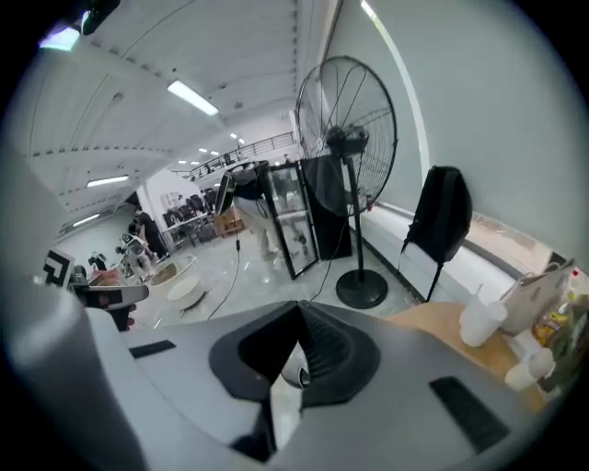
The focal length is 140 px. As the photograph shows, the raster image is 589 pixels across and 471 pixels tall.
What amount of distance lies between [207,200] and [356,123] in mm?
4422

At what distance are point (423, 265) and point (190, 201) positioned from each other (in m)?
5.148

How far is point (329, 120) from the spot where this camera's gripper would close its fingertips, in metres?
0.829

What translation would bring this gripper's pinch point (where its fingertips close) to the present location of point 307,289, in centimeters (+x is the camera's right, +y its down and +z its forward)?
(9.2, 41.6, 108.1)

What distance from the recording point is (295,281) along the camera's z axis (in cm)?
132.6

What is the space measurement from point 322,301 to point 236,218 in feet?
10.811

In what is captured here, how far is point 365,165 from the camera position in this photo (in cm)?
62.5

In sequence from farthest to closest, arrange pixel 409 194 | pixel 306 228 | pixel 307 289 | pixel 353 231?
pixel 353 231
pixel 306 228
pixel 307 289
pixel 409 194

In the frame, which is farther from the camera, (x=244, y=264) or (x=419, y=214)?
(x=244, y=264)

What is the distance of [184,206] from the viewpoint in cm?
360.4

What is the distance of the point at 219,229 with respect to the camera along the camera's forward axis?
3.620 metres

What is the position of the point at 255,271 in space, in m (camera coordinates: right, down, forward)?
(-0.528, 0.437, 1.648)

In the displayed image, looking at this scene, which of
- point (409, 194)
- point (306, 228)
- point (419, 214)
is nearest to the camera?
point (419, 214)

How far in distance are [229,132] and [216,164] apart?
1.481m

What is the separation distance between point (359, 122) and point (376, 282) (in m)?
1.071

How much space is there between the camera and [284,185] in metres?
1.096

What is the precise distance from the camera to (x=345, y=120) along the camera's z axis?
0.548 meters

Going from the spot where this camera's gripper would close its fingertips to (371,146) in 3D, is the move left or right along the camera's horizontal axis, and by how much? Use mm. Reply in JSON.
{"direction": "right", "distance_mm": 353}

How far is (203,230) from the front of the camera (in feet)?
12.366

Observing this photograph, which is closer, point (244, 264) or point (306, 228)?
point (306, 228)

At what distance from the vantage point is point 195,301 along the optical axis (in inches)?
49.27

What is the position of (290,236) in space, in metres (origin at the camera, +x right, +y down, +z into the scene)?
(-0.070, 0.004, 1.223)

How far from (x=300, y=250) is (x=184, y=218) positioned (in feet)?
13.884

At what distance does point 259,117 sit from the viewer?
271.1 centimetres

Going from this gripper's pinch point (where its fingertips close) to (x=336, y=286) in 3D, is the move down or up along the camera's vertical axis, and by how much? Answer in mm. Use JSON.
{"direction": "down", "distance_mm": 364}

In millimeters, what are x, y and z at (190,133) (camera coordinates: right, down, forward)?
(-2706, -2592, 2515)

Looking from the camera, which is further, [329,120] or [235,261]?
[235,261]
